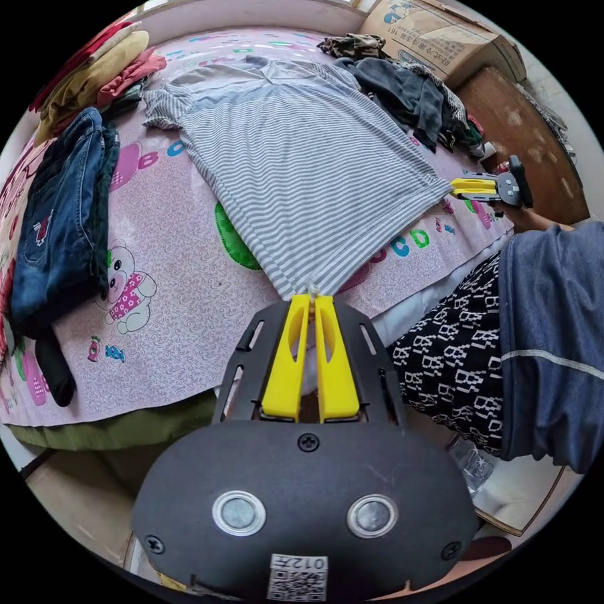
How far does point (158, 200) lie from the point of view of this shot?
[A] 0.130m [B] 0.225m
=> B
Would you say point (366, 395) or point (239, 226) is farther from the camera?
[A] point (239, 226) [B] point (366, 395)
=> A
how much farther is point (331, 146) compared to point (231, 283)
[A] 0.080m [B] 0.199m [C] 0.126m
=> A
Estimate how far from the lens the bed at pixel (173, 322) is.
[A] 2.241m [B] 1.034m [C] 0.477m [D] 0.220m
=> D
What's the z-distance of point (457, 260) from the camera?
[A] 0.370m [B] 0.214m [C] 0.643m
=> A
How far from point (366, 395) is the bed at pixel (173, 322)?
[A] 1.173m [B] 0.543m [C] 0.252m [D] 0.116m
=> C
